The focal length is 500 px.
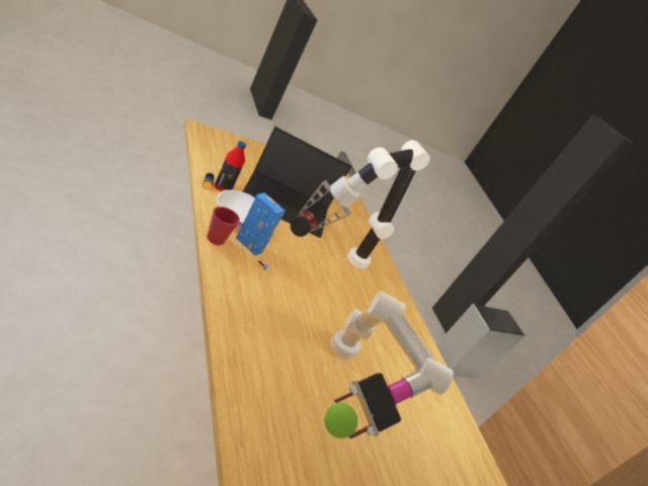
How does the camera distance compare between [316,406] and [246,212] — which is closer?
[316,406]

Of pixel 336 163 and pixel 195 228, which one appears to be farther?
pixel 336 163

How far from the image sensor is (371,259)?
5.857 ft

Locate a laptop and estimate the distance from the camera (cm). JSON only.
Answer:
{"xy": [296, 176], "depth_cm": 192.1}

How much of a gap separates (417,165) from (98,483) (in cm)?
130.9

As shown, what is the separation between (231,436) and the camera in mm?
1045

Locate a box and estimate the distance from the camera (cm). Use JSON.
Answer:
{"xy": [259, 224], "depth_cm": 150.4}

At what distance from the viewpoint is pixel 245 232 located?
1.54 meters

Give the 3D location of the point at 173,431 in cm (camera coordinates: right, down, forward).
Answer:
(-49.5, 62.1, 165.3)

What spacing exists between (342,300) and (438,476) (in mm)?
574

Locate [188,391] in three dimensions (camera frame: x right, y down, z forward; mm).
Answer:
(-483, 530, 1795)

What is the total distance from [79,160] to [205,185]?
46.07 inches

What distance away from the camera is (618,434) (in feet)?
4.95

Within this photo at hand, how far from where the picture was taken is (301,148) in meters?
1.87

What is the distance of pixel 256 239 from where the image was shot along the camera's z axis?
60.07 inches

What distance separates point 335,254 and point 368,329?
19.97 inches

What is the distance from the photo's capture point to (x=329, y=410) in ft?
3.33

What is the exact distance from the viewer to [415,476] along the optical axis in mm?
1188

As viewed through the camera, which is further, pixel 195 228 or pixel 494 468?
pixel 195 228

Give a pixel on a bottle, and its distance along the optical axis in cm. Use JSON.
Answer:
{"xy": [231, 168], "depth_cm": 168.0}
